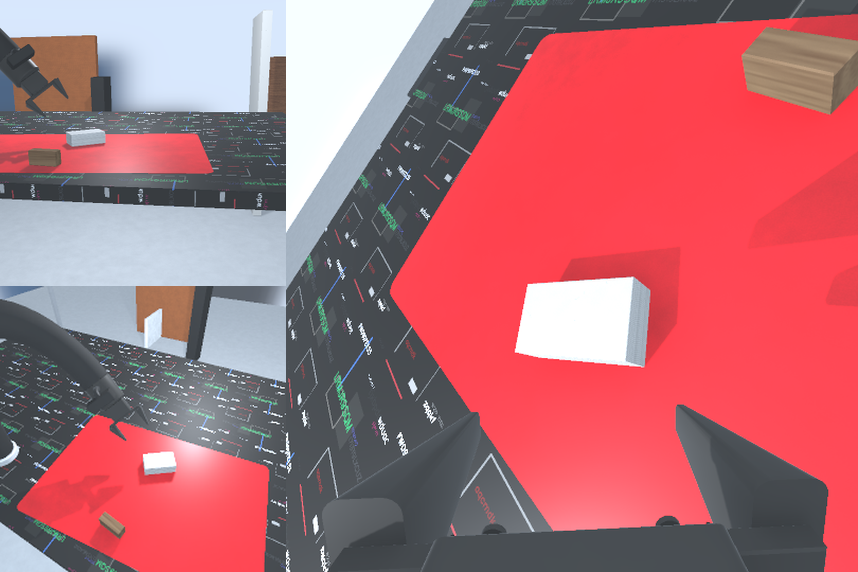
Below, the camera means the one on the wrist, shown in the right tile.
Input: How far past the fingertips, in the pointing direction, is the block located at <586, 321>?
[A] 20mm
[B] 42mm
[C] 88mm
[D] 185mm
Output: [C] 88mm
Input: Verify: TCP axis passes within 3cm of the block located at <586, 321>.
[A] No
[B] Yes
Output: [B] Yes
